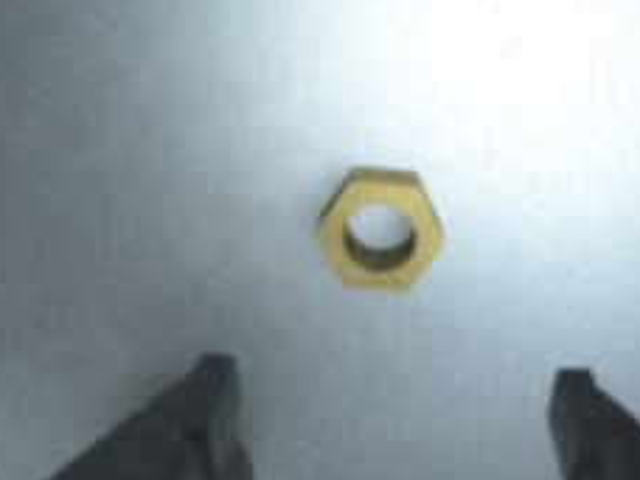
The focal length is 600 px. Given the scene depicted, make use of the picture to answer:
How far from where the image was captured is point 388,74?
0.197m

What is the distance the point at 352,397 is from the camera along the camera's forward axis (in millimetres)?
251

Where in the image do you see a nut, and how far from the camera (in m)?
(371,259), 0.213 m

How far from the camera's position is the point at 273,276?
232mm

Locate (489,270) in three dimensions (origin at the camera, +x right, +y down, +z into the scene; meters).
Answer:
(0.065, 0.012, 0.221)

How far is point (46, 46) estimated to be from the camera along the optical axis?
8.10 inches

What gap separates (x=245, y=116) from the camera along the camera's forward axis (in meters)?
0.209

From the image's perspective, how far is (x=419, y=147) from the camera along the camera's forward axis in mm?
205

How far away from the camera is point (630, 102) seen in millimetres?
189

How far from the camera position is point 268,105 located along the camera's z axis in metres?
0.206

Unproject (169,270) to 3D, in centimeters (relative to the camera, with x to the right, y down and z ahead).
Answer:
(-6.1, 1.2, 23.7)
